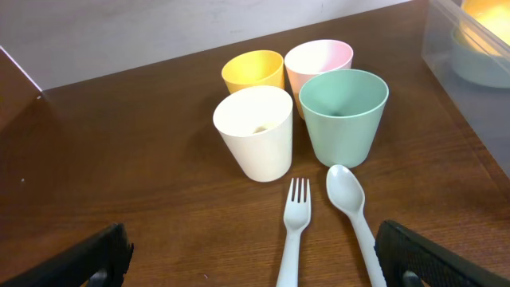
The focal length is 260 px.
Suppose a hand presses on the camera-view right side of the fork located at (x=298, y=206) and shoves it sideways; will the fork located at (x=298, y=206) go away from the gripper or toward the gripper? Answer: toward the gripper
After flipping this image so top swaps with bottom, is the container located at (x=464, y=53) on the right or left? Answer: right
